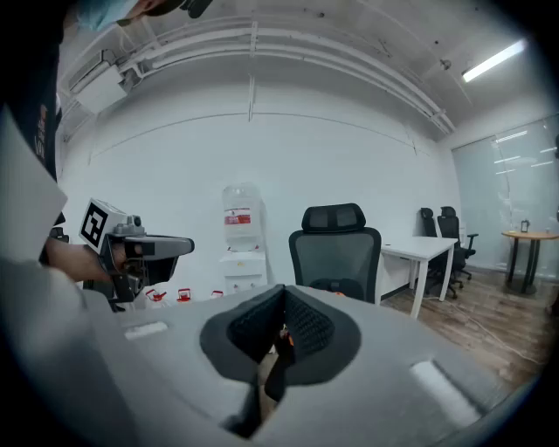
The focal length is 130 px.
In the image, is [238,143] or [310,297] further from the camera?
[238,143]

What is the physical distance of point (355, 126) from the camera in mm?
1292

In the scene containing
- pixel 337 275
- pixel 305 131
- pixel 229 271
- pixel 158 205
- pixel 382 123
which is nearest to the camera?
pixel 337 275

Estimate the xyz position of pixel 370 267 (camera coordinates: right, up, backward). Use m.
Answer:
(0.498, -0.264, -0.631)

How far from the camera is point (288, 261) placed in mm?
1140

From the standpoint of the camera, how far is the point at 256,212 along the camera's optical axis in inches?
36.63

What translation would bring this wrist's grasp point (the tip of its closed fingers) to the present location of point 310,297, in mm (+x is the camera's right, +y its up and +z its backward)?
(27, -1, 23)

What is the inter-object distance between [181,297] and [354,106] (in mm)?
2851

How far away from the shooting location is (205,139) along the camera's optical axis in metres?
1.031

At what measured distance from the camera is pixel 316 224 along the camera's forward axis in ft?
2.570

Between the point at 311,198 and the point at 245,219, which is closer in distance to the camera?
the point at 245,219

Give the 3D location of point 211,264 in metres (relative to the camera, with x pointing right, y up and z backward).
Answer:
(-0.590, -0.374, -1.020)

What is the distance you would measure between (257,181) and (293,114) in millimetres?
835

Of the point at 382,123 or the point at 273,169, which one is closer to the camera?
the point at 273,169

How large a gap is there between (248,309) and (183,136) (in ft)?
5.158

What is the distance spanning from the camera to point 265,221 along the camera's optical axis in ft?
3.654

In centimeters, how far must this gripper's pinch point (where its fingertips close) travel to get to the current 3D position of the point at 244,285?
82.8

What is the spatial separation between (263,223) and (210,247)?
1.639ft

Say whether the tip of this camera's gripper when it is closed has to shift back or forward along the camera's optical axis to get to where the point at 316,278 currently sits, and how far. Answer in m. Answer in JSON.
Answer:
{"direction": "forward", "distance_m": 0.622}

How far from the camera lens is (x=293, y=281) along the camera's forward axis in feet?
3.750

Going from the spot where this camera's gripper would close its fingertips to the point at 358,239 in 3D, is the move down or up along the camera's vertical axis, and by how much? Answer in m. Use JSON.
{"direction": "down", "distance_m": 0.059}

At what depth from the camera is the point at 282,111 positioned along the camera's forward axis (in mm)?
1150

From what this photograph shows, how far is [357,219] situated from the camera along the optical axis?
0.687 meters

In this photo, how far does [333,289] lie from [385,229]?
46.77 inches

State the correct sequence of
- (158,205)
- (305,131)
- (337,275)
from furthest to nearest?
(305,131), (158,205), (337,275)

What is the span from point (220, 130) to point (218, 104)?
13.99 inches

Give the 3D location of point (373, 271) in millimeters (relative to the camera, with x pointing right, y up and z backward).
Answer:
(511, -283, -621)
